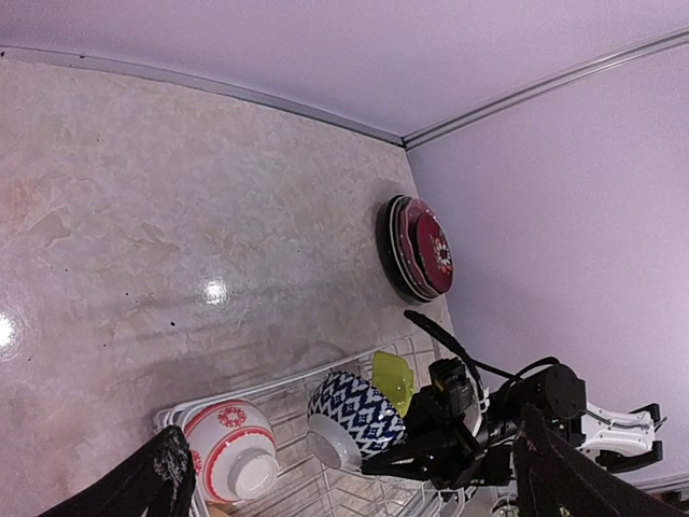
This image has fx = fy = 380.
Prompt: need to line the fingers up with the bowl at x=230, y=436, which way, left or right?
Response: Left.

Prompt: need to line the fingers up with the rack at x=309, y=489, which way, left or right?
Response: Left.

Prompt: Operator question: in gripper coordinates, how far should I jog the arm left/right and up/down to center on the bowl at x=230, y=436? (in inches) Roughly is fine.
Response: Left by 4 in, then down by 7 in.

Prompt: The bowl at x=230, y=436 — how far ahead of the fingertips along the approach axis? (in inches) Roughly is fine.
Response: 5 in.

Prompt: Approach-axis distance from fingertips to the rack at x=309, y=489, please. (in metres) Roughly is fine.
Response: 0.19 m.

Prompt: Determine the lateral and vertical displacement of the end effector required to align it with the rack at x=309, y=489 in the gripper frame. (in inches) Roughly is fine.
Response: Left by 2 in, then down by 14 in.

